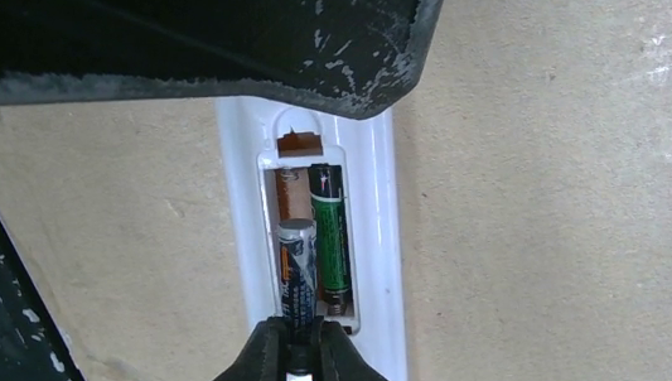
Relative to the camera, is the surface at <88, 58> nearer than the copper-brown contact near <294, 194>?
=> Yep
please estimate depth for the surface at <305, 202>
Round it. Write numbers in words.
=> Fifteen centimetres
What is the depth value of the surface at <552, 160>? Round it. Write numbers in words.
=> Sixteen centimetres
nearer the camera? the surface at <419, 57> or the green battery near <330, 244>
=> The surface at <419, 57>
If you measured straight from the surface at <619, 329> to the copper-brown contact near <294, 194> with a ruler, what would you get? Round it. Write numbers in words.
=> Eleven centimetres
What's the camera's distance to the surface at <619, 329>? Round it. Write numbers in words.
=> Seventeen centimetres
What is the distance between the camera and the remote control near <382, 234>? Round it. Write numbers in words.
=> Sixteen centimetres
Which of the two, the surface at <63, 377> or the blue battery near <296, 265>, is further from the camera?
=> The surface at <63, 377>
